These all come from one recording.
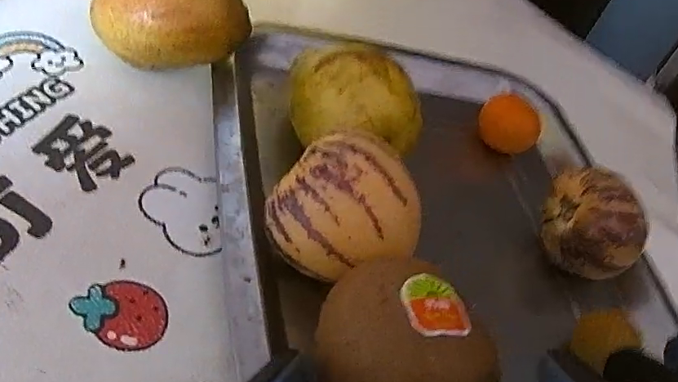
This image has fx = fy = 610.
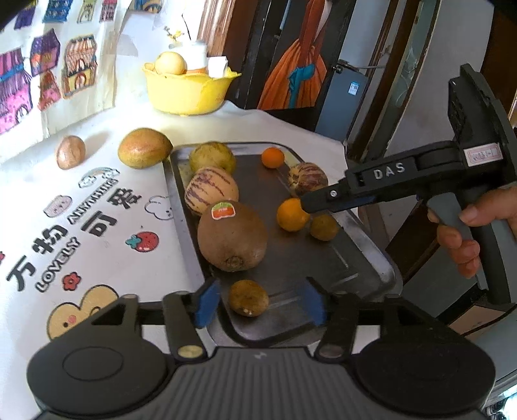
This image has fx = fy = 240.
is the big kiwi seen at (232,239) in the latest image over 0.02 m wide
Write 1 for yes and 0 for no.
1
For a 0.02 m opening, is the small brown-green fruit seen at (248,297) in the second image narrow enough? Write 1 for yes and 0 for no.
0
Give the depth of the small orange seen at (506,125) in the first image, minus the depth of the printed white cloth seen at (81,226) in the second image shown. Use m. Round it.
0.12 m
